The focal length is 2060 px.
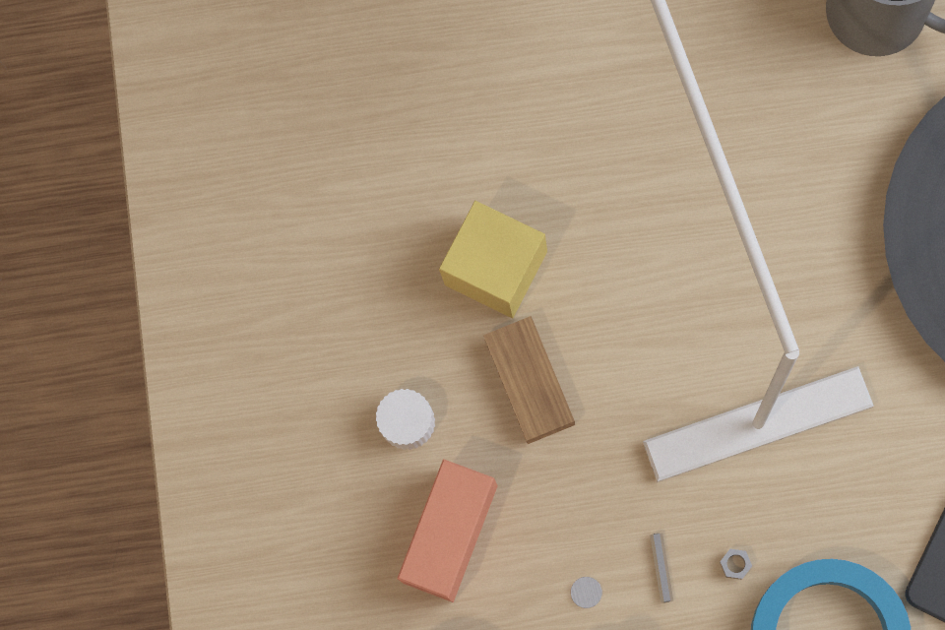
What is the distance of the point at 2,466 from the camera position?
228.7 cm

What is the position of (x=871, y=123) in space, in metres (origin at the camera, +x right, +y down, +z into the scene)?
(0.289, -0.138, 1.491)

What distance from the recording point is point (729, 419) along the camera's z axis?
1.443 meters

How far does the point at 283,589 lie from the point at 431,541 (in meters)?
0.122

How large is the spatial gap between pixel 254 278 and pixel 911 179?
47.5 cm

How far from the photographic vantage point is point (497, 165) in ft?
4.932

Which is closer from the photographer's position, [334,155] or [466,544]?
[466,544]

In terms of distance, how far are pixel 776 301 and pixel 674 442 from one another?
28.5 centimetres

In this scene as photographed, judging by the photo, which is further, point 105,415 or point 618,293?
point 105,415

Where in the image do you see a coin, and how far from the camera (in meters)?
(586, 592), 1.436 meters

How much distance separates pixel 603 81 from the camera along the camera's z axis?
1.511 meters

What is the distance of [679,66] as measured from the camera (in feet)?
3.963

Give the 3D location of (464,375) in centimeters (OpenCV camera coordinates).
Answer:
(-0.6, 4.3, 147.4)

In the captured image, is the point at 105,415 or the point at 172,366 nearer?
the point at 172,366

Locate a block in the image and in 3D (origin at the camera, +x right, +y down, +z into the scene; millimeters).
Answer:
[493, 259], at (15, -39, 1433)

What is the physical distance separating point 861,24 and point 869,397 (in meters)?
0.262

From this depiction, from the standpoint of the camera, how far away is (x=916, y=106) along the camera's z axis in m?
1.492

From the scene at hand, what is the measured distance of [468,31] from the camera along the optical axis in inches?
60.05

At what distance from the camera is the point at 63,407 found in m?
2.296
